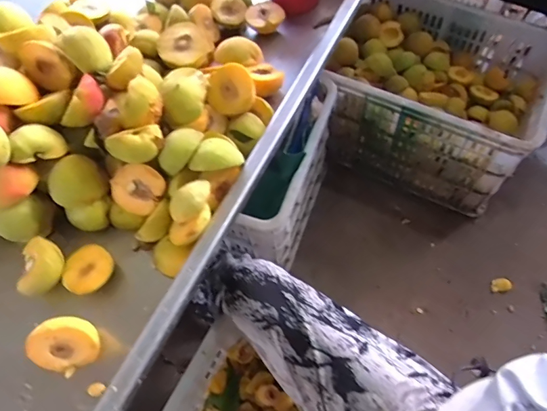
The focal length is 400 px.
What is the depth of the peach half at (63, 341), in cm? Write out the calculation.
Endpoints: (24, 344), (101, 344)
True span ≈ 8.2 cm
Span in pixels = 101 - 24 = 77 px
Depth = focal length · true span / span in pixels = 400 · 8.2 / 77 = 42.6 cm
